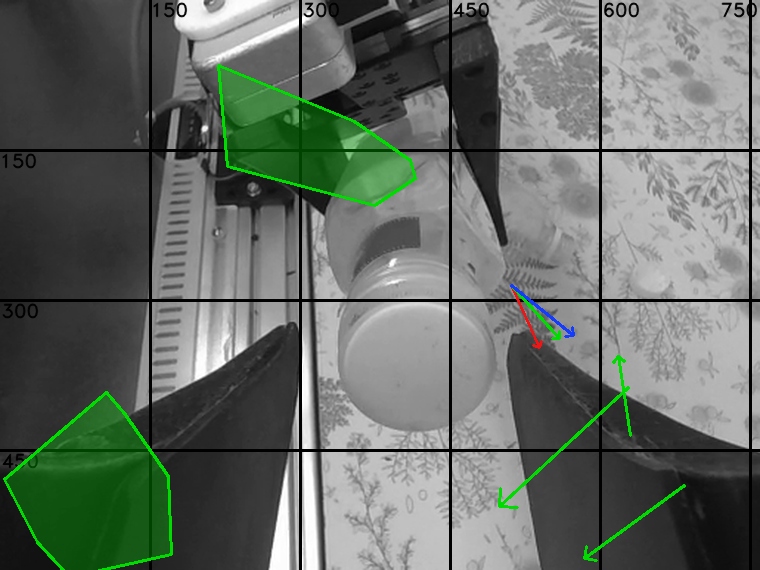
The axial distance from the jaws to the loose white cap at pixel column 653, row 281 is 229 millimeters.
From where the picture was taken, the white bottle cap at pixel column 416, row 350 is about 141 millimeters away.
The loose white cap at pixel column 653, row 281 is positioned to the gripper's right.
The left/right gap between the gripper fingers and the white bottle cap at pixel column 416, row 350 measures 3 millimeters to the right.
